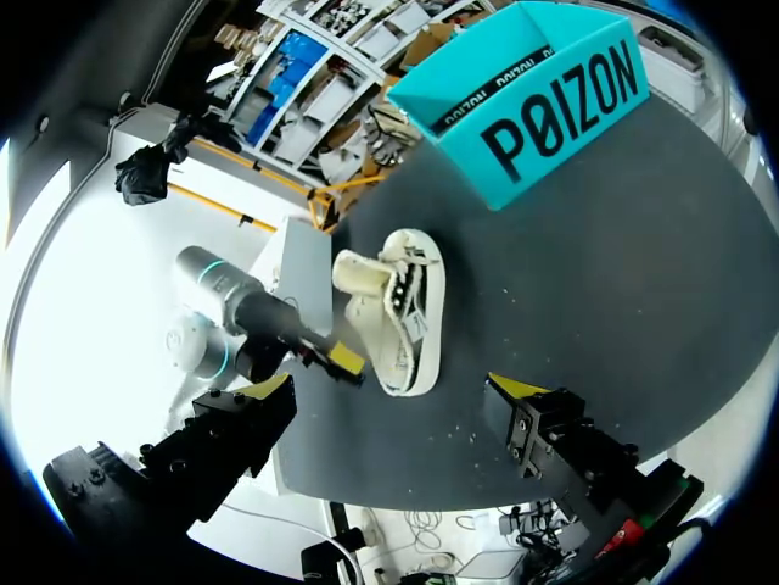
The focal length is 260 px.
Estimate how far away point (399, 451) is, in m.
0.342
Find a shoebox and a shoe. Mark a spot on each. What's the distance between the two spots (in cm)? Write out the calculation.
Shoebox: at (536, 102), depth ~ 20.2 cm
Shoe: at (413, 311), depth ~ 34.1 cm
Difference in the image plane ~ 28.0 cm
Depth difference = 34.1 - 20.2 = 13.9 cm
Straight-line distance = sqrt(difference in the image plane**2 + depth difference**2) = sqrt(28.0**2 + 13.9**2) = 31.3 cm
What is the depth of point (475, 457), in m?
0.261
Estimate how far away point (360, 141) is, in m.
2.055
